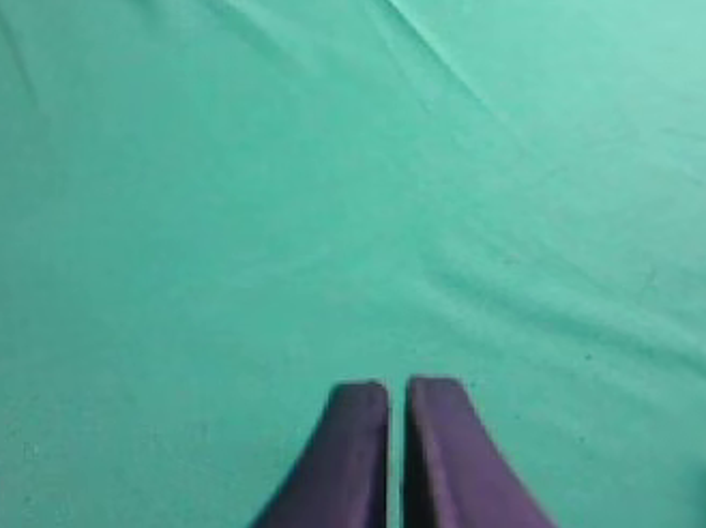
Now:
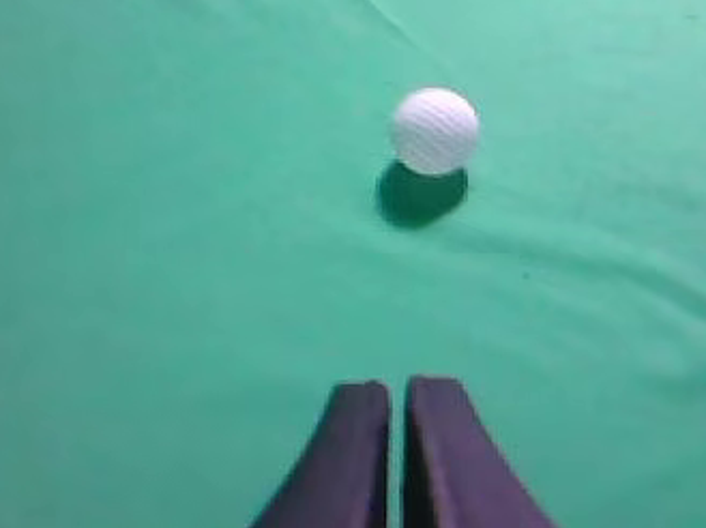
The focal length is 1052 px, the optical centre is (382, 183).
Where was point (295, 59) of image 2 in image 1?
[373, 118]
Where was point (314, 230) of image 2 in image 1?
[385, 293]
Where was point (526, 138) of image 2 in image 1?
[595, 216]
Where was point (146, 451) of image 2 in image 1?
[217, 500]
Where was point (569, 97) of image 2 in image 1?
[639, 178]
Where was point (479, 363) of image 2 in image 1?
[538, 441]
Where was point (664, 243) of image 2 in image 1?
out of view
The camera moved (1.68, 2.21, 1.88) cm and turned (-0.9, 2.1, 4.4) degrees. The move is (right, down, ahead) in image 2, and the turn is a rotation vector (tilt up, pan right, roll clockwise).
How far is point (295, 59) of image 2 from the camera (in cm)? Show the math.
Match in image 1: (373, 118)
Lens distortion: small
With the camera's turn undone = (373, 118) rotated by (0.9, -2.1, -4.4) degrees = (329, 104)
Shift in y = 104 - 59 = 45 px
Pixels from centre = 104 - 183 = -79 px
Depth = (focal length * move down - pixels from centre * move ahead) / shift = (1052 * 2.21 - (-79) * 1.88) / 45 = (2324.92 - (-148.52)) / 45 = 2473.44 / 45 = 55.0 cm
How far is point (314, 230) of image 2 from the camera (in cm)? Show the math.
Match in image 1: (385, 293)
Lens distortion: small
With the camera's turn undone = (385, 293) rotated by (0.9, -2.1, -4.4) degrees = (354, 277)
Shift in y = 277 - 230 = 47 px
Pixels from centre = 277 - 183 = 94 px
Depth = (focal length * move down - pixels from centre * move ahead) / shift = (1052 * 2.21 - 94 * 1.88) / 47 = (2324.92 - 176.72) / 47 = 2148.2 / 47 = 45.7 cm
